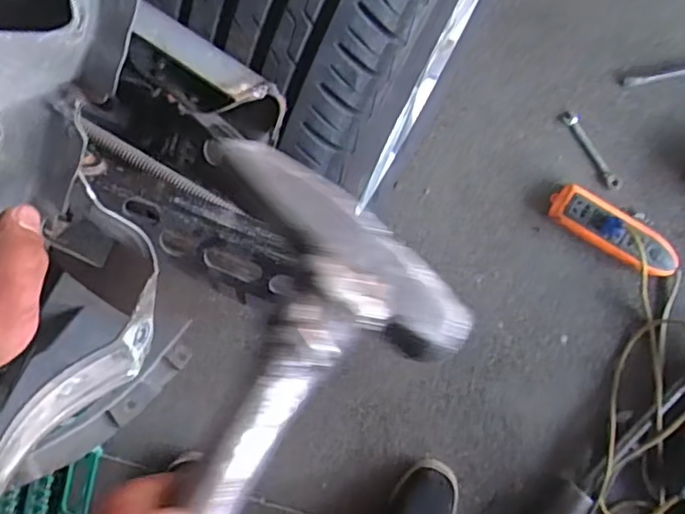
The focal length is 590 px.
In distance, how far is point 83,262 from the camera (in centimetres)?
34.0

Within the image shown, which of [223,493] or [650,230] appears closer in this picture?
[223,493]

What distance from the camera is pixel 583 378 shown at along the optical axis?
101.3 cm

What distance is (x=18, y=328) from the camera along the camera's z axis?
0.862 feet

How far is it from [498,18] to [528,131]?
0.202 m

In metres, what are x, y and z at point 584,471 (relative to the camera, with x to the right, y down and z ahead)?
(0.420, 0.371, 1.016)

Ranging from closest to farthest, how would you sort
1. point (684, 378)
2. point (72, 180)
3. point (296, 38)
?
point (72, 180) < point (296, 38) < point (684, 378)

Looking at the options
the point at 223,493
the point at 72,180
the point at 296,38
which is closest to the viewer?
the point at 223,493

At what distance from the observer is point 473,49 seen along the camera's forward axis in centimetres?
102.2

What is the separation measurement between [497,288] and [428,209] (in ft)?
0.597

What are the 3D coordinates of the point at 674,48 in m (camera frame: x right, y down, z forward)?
(0.588, -0.368, 1.032)

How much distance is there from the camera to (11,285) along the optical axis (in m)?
0.257

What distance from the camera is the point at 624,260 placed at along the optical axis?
1.002 meters

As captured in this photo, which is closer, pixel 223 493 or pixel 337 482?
pixel 223 493

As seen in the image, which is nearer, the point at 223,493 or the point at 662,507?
the point at 223,493

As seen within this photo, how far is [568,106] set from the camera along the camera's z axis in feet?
3.397

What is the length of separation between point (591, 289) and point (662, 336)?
0.145 metres

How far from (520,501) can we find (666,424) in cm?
27.4

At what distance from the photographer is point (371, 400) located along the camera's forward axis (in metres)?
1.040

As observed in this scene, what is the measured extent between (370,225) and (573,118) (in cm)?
92.7

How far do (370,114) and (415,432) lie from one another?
0.737m

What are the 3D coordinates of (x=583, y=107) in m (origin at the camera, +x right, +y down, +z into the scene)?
(0.428, -0.266, 1.040)

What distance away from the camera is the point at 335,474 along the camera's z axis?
1.051 m
